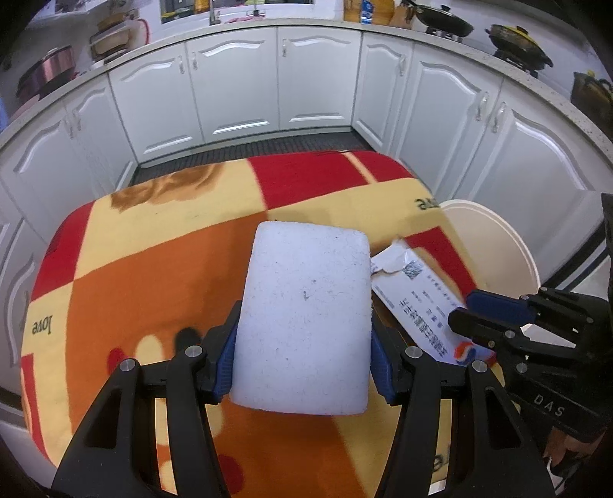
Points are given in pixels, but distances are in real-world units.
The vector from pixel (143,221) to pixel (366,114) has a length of 1.317 meters.
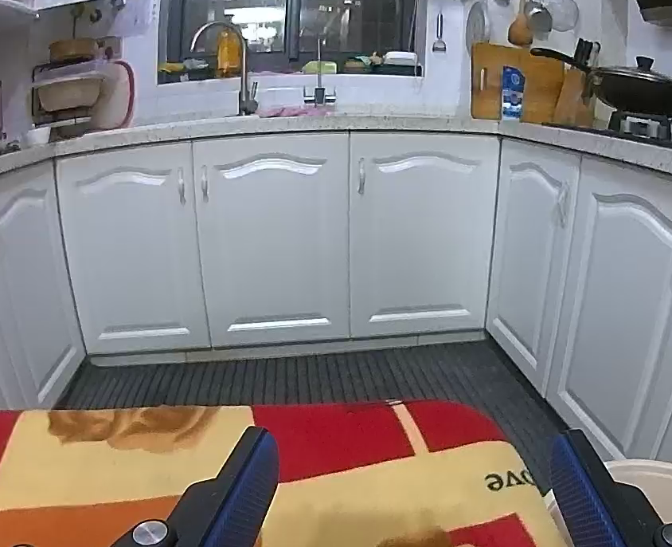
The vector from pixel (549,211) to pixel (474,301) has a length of 0.522 meters.
